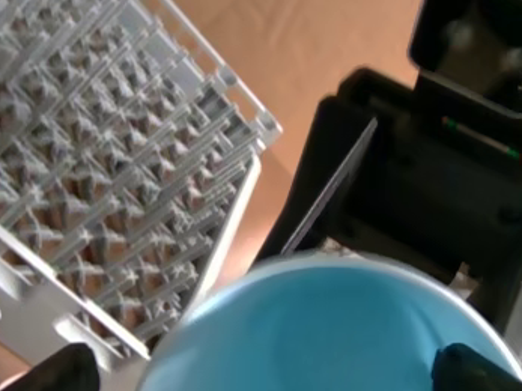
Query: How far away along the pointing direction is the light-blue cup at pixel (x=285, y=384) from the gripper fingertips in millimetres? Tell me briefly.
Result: Around 10 mm forward.
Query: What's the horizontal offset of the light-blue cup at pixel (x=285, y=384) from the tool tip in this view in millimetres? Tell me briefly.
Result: Best guess: 4 mm to the right.
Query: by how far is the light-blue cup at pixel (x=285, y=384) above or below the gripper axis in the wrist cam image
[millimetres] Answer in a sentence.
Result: Jog 15 mm down.
